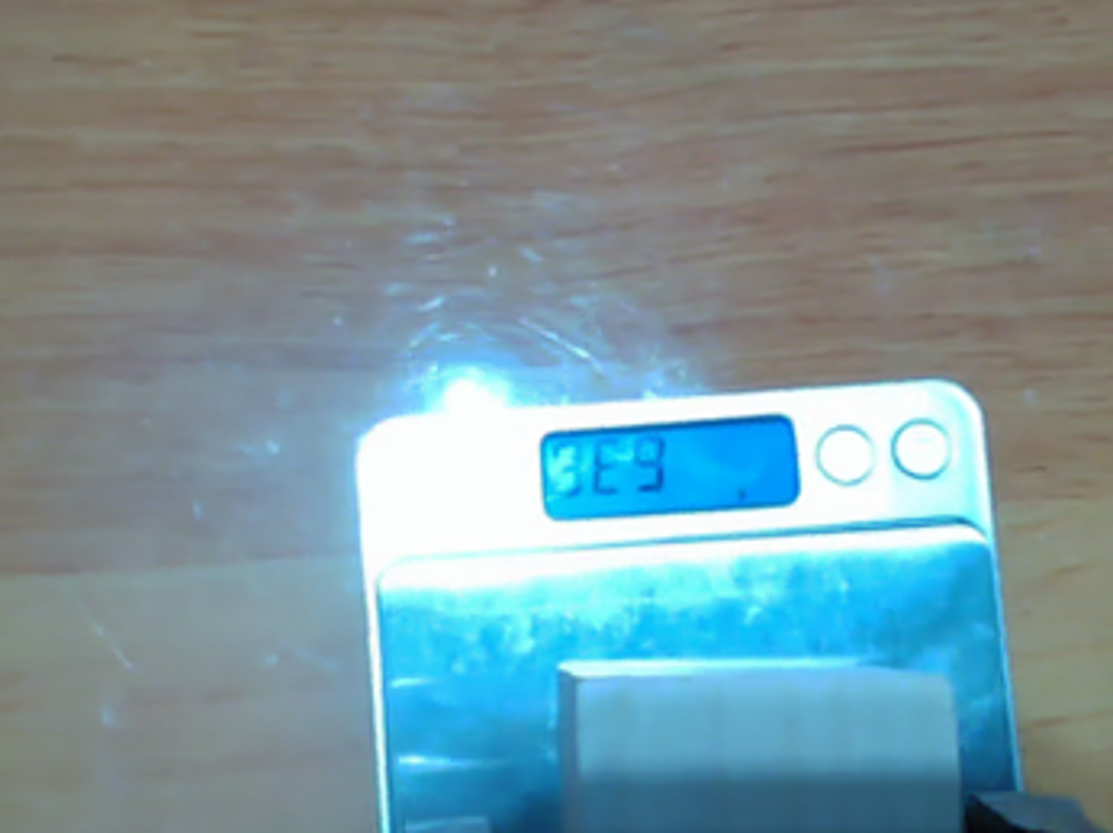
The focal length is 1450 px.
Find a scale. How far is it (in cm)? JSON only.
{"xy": [677, 609], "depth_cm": 24.0}
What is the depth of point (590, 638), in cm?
24.0
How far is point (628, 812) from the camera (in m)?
0.174
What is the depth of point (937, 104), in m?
0.262
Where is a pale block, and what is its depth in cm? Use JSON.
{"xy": [760, 757], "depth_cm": 17.6}
